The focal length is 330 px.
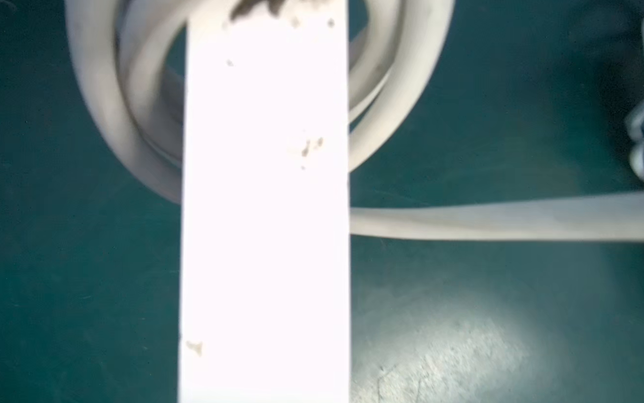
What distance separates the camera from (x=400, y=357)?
0.274 m

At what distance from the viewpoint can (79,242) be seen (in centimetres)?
22.6

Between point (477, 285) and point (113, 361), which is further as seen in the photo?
point (477, 285)

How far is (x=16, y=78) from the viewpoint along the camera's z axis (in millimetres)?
223

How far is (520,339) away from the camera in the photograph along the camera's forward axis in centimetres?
29.6

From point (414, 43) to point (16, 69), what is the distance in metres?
0.305

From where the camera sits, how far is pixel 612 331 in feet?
1.028

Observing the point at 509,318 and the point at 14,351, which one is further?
the point at 509,318

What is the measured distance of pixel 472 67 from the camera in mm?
301

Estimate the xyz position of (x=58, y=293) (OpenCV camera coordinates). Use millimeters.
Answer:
(-204, 66, 220)

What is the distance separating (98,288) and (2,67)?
0.178 metres

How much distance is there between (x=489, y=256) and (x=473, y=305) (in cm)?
3.9

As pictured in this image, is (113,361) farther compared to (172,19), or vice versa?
(113,361)

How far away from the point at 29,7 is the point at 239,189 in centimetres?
31.0

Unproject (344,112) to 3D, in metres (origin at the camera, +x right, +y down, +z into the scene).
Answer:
(0.003, -0.014, 0.057)

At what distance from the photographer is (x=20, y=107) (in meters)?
0.222

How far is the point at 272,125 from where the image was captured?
2.16 inches

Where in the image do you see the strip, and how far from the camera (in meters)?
[267, 258], 0.054 meters
